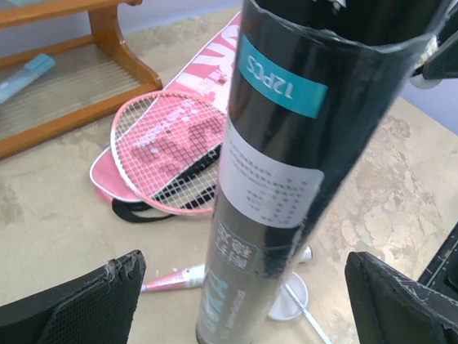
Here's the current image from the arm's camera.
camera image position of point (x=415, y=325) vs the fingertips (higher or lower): lower
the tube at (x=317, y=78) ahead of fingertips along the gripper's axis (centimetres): 3
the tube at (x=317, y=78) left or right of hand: right
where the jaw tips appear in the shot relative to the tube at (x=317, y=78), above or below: below
